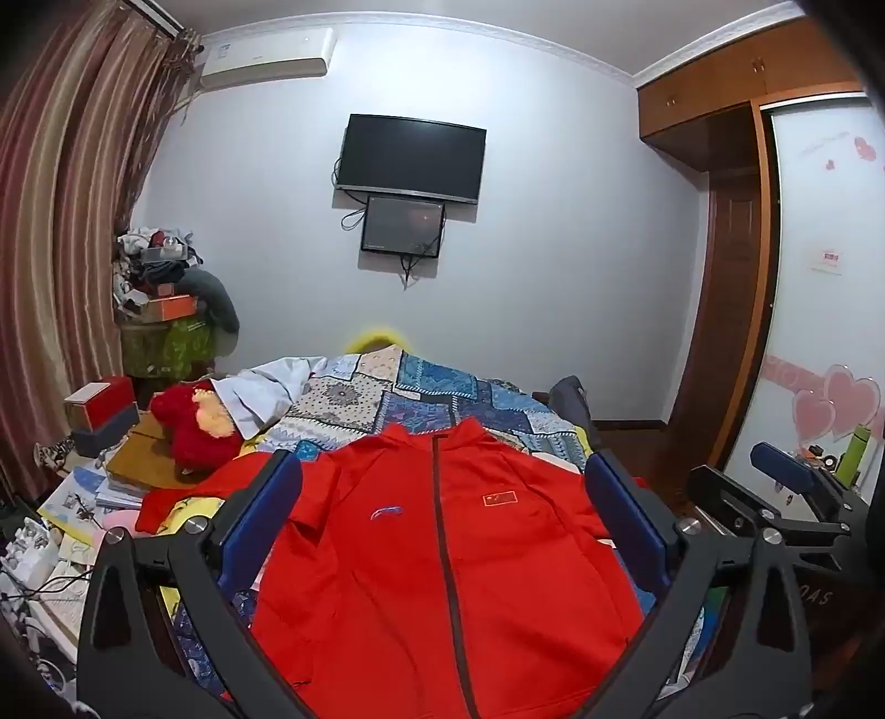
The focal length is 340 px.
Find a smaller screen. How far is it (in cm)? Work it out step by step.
Position in the image: (403, 225)
Opposite edges: (363, 222), (441, 230)
Apparent span = √((441 - 363)² + (230 - 222)²) = 78 px
Actual span ≈ 39.7 cm
Depth = focal length × actual span / apparent span = 340 × 39.7 / 78 = 173.1 cm
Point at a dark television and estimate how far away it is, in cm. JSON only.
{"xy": [412, 158], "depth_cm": 154.3}
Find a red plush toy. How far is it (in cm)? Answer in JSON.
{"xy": [194, 426], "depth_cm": 58.9}
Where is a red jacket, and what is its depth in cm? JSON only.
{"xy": [443, 570], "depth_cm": 38.2}
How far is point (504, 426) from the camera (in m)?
0.873
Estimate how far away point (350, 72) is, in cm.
138.7
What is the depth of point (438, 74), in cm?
145.4
